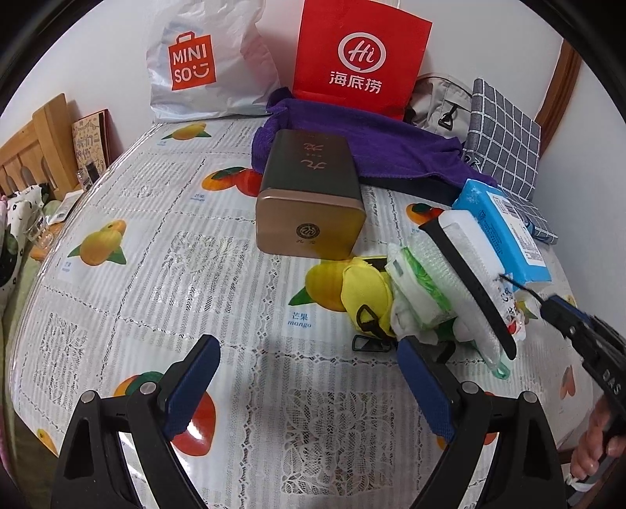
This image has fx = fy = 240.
Is pixel <210, 446> more than 80 mm from where the picture was taken? Yes or no?
Yes.
Are the camera and pixel <355, 357> separated by more than 200 mm? Yes or no?
No.
From the camera's point of view, is pixel <439, 162> more than 800 mm away? Yes or no?
No.
Out of pixel <290, 322> and pixel <147, 162>, which is closer in?
Pixel <290, 322>.
